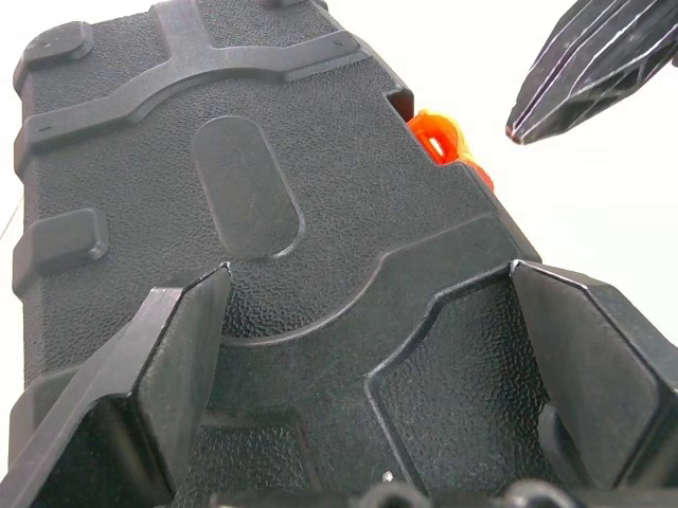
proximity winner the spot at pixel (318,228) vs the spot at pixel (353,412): the spot at pixel (353,412)
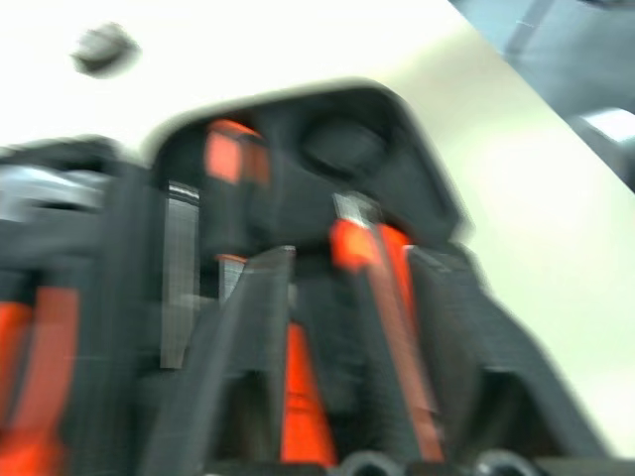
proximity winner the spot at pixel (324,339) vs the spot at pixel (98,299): the spot at pixel (324,339)
